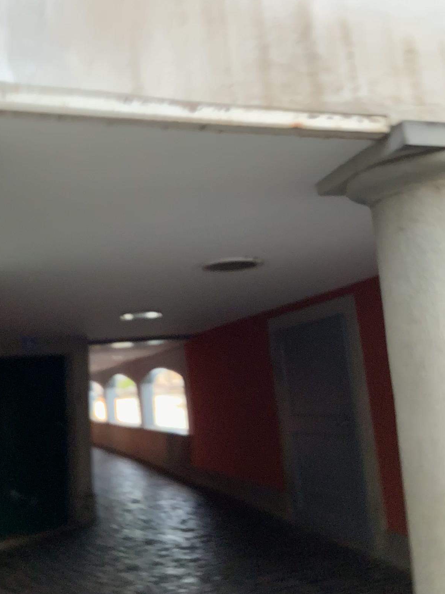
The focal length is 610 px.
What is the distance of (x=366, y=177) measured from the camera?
1946 mm

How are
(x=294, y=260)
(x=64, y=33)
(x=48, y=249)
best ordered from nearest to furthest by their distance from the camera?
(x=64, y=33) → (x=48, y=249) → (x=294, y=260)

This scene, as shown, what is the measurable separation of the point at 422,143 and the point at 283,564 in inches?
150

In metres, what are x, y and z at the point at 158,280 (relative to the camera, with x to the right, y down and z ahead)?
(-0.42, -0.11, 4.02)

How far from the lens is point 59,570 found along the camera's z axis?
4767mm

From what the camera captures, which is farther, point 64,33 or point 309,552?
point 309,552

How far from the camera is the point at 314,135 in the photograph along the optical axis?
1.78 m

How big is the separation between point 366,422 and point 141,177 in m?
3.42

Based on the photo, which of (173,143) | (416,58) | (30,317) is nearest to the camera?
(173,143)

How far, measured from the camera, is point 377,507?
483 cm

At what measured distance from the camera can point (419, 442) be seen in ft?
6.14

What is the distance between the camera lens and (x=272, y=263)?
372 centimetres

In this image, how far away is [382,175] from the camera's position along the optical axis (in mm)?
1921

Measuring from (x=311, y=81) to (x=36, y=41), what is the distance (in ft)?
2.50

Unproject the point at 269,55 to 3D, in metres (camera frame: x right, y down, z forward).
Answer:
(0.13, -0.68, 1.70)

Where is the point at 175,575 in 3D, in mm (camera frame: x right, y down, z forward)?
(-345, 2045, 4563)

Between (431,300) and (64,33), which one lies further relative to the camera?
(431,300)

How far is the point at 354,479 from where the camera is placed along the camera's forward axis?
16.6 feet

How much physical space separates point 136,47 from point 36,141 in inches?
14.9

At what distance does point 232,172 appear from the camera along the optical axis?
2.03 m

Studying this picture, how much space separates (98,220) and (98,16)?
3.46 ft

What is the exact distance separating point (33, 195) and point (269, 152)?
837mm
